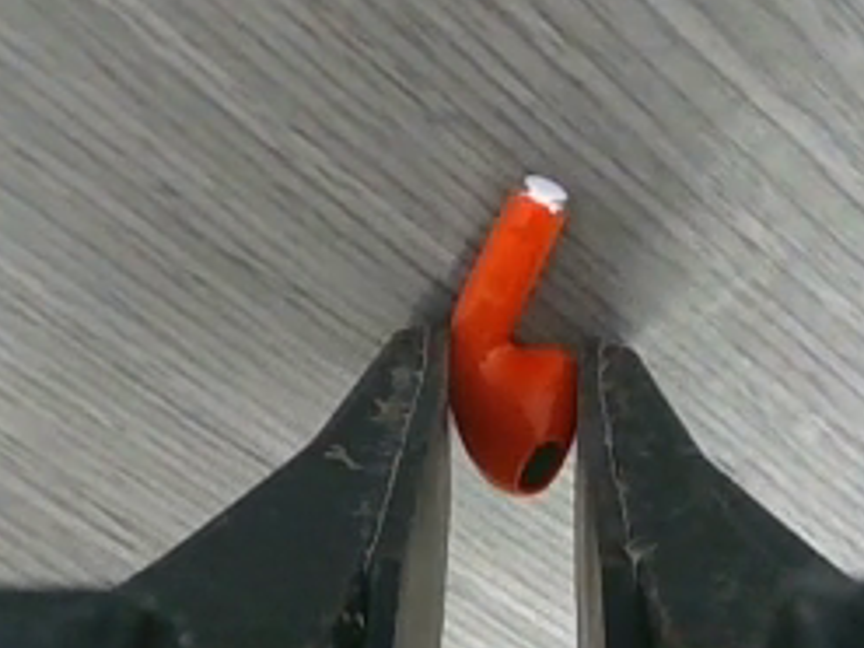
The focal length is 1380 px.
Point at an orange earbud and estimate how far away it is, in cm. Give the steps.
Position in the image: (508, 387)
Edge pixels: (514, 194), (514, 492)
Size in the image = 492 - 194 = 298 px
Physical size: about 3.2 cm
Distance = focal length * physical size / size in the image = 1380 * 3.2 / 298 = 14.8 cm
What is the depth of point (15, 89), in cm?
13.4
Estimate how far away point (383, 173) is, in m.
0.139
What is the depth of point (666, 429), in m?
0.114
